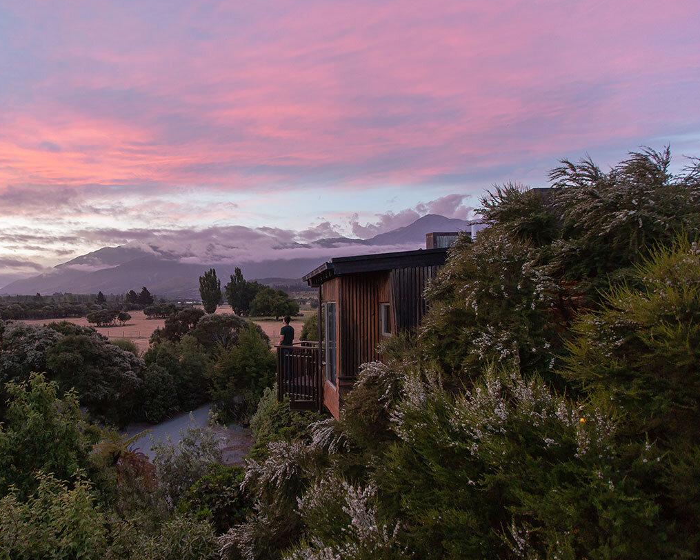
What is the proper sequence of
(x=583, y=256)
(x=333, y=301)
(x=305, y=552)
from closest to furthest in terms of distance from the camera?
(x=305, y=552) < (x=583, y=256) < (x=333, y=301)

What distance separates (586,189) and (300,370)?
31.4ft

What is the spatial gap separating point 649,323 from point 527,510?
1.39 m

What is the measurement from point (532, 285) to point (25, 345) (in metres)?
22.2

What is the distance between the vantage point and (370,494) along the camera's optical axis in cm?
391

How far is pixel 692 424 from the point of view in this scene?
101 inches

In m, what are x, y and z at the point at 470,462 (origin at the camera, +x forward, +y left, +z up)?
(3.23, -0.90, -1.37)

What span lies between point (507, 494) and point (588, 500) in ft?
2.01

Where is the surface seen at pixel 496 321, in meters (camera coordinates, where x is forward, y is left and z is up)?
(4.24, -1.41, -0.41)

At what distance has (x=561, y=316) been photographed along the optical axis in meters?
4.46

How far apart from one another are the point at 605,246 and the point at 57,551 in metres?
5.63

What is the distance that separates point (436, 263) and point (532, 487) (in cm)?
603

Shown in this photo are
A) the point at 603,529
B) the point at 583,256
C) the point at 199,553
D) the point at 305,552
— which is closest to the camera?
the point at 603,529

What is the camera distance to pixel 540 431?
287 cm

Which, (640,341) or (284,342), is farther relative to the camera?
(284,342)

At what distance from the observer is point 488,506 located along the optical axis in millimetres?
3089

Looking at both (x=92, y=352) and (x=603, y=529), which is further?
(x=92, y=352)

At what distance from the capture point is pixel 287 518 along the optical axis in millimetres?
5474

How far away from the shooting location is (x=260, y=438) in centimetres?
1301

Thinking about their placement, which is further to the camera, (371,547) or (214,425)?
(214,425)

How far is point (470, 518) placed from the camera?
2.98 metres

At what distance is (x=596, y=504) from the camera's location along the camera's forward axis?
2388 millimetres

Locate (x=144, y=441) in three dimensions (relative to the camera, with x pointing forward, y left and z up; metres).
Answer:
(19.82, 9.84, -7.72)
